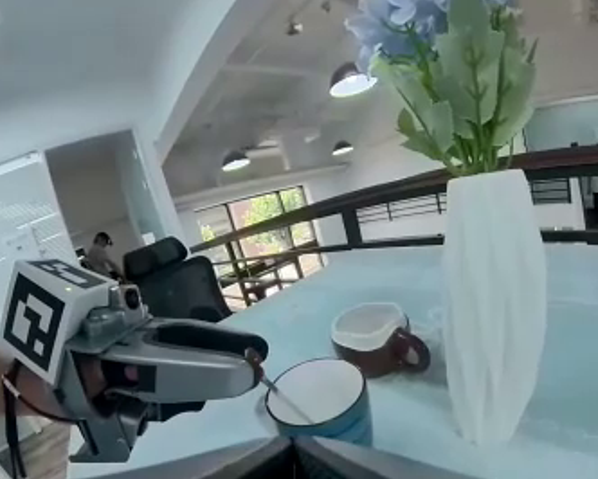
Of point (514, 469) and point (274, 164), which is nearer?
point (514, 469)

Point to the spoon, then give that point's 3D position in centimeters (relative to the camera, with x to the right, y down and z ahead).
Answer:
(278, 397), at (-1.6, 11.8, 18.2)

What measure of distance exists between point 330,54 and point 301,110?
1.359 m

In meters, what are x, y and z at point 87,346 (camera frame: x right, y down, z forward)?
(-0.135, 0.062, 0.136)

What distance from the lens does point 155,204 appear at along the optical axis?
2649mm

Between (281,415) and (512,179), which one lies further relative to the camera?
(281,415)

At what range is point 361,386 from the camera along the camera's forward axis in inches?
6.78

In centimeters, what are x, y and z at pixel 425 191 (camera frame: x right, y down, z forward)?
(44.5, -17.9, 93.2)

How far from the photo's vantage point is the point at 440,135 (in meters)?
0.151

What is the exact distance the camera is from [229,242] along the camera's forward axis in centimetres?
229.6

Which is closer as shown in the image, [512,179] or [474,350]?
[512,179]

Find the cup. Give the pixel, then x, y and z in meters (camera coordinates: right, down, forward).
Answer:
[321,404], at (0.016, 0.112, 0.163)

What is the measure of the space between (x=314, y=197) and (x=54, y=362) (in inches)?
264.86

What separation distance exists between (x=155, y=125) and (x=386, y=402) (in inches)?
123.61

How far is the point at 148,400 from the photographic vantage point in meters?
0.148

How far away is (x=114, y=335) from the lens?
0.160 m

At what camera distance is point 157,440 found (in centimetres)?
28.2

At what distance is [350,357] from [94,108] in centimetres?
326.9

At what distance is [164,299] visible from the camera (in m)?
1.285
